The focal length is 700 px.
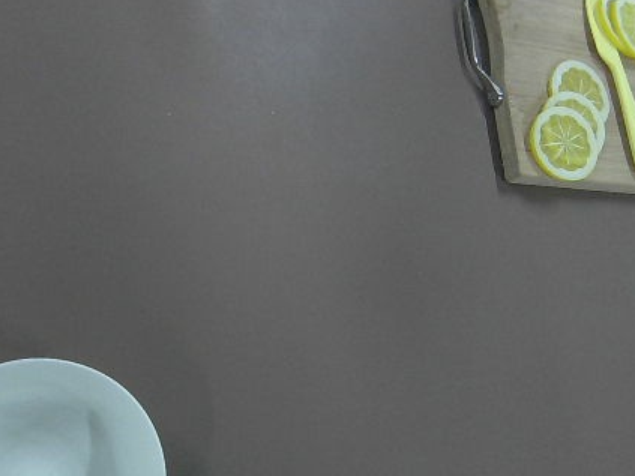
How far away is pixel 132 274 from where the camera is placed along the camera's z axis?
15.55 inches

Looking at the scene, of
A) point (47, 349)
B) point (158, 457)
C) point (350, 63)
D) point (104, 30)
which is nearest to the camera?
point (158, 457)

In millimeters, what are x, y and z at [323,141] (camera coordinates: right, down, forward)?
(4, -65, 478)

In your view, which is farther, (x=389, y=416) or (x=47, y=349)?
(x=389, y=416)

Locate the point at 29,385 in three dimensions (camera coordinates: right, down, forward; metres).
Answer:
(-0.144, 0.074, 0.337)

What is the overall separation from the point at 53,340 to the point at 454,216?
0.29 meters

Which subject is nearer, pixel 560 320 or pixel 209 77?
pixel 209 77

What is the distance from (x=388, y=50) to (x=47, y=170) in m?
0.27

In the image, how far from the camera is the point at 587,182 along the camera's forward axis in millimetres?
555

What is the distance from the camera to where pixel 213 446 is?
38.7cm

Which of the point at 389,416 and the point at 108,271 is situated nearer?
the point at 108,271

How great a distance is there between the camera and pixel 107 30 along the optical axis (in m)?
0.43

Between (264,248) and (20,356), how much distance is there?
6.22 inches

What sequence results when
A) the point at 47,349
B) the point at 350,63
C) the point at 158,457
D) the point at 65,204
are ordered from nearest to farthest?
1. the point at 158,457
2. the point at 47,349
3. the point at 65,204
4. the point at 350,63

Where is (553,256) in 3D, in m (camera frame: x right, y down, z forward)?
(0.176, 0.014, 0.539)

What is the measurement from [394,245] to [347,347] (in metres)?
0.08

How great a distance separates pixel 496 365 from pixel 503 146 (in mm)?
165

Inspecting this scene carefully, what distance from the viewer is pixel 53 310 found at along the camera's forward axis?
37.0 cm

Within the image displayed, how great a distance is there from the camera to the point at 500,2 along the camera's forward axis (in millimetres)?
568

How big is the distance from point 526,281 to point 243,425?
0.792 ft

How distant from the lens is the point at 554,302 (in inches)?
20.74

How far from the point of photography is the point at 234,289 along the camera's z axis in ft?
1.38

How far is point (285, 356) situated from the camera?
422 mm
